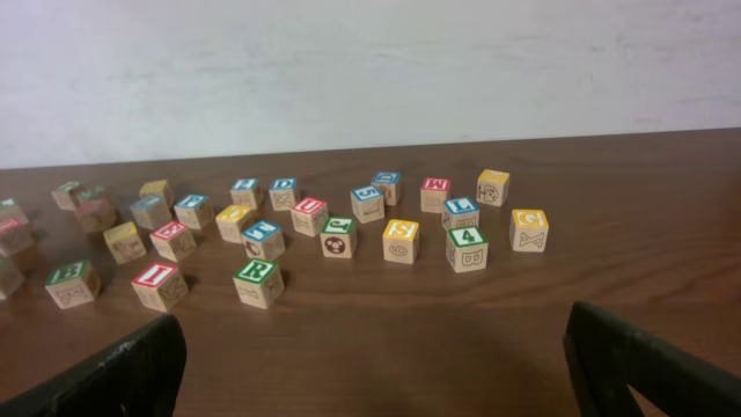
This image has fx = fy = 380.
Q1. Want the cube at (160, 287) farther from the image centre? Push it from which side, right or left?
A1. right

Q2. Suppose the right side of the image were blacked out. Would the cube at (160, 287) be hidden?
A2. no

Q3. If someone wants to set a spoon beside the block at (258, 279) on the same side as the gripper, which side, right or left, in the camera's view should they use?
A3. right

